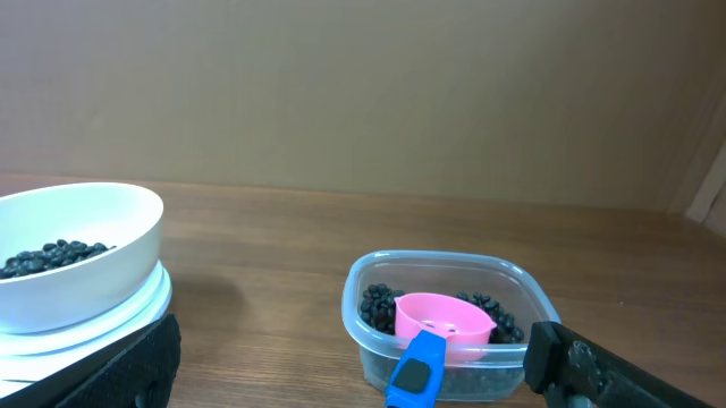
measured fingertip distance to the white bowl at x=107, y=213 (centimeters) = 38.2
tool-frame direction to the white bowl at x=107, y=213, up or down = down
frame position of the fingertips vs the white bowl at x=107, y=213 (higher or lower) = lower
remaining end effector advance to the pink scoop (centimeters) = 17.8
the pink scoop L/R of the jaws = right
